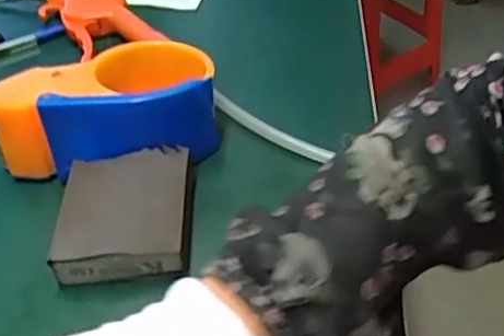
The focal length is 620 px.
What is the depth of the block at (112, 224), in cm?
36.1
